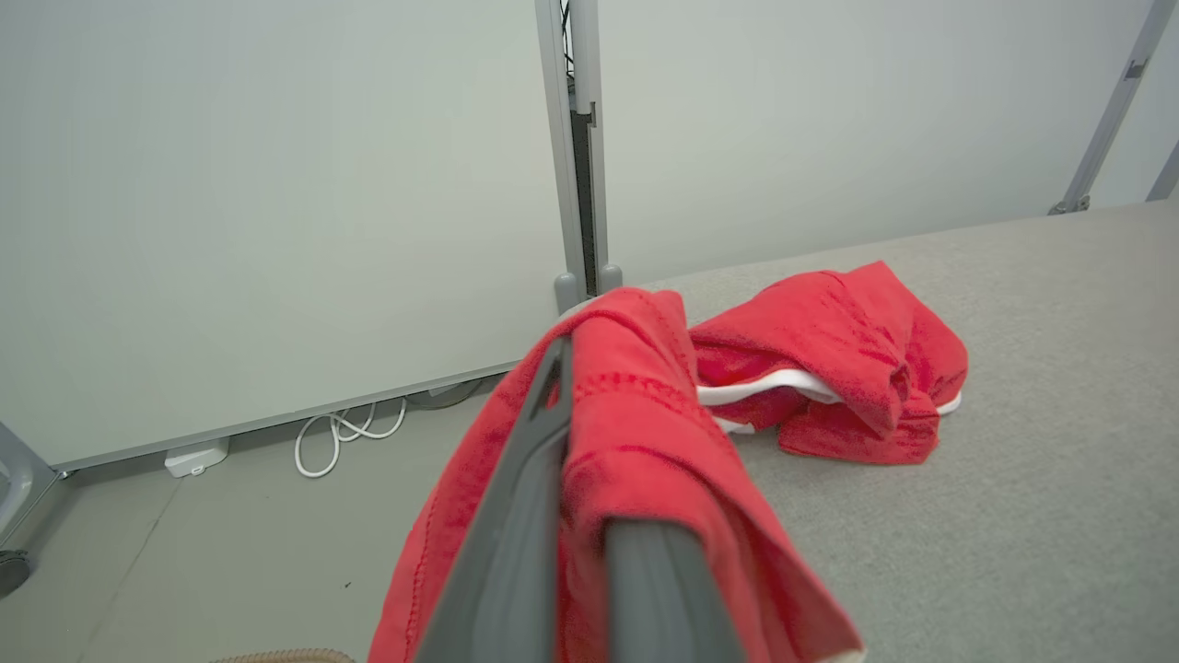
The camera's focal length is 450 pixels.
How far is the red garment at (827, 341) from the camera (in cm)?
26.9
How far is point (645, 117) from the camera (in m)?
0.65
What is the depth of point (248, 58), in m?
0.50
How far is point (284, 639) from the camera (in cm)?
54.5
